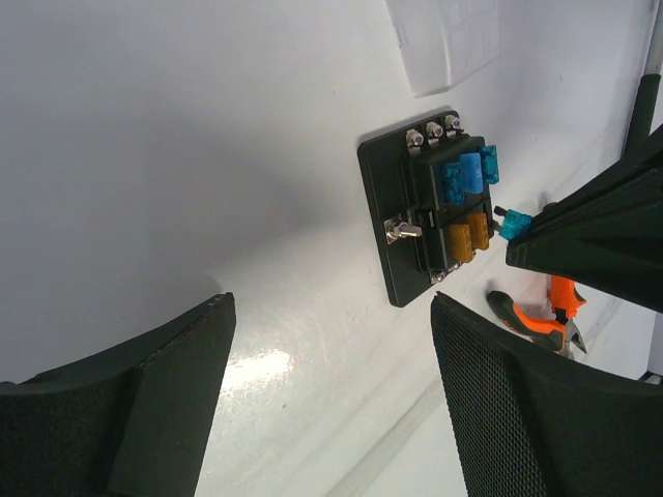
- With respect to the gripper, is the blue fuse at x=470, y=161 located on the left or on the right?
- Easy: right.
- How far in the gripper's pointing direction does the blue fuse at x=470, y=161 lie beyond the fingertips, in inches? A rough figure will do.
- 3 in from the fingertips.
